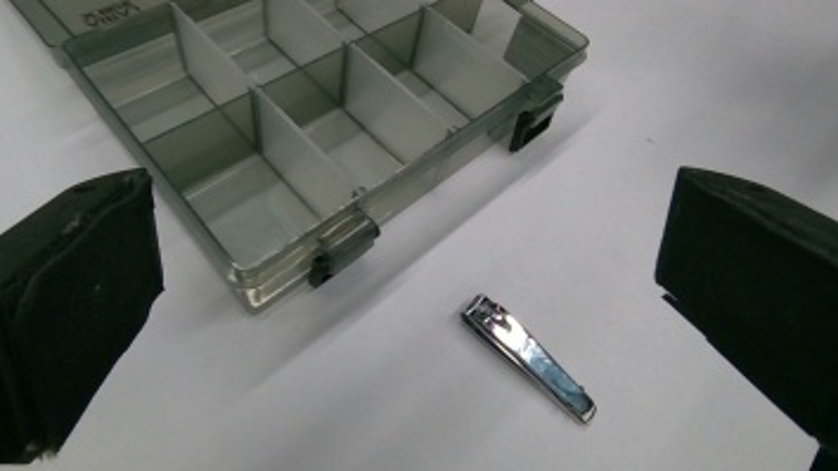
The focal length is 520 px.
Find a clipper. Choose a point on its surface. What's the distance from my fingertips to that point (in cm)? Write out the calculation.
Where the fingertips would meet: at (422, 196), depth ≈ 11.2 cm
Clipper: at (529, 358), depth ≈ 18.9 cm
Ahead = object depth - fingertip depth = 18.9 - 11.2 = 7.7 cm
Right of the fingertips ≈ 4.6 cm
Down from the fingertips ≈ 6.1 cm
Distance = √(ahead² + right² + down²) = √(7.7² + 4.6² + 6.1²) = 10.8 cm
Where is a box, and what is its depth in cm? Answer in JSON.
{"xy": [278, 140], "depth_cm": 20.9}
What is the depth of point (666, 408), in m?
0.19
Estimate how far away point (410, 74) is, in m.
0.27
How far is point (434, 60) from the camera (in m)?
0.26
